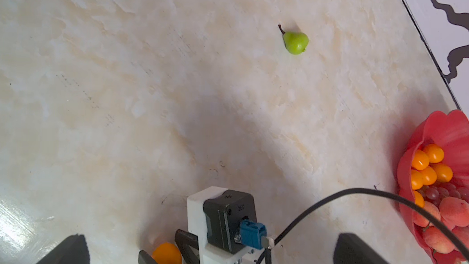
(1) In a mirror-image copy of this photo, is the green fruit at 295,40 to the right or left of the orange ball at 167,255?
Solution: left
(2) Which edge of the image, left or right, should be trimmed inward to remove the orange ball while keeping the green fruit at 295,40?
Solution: left
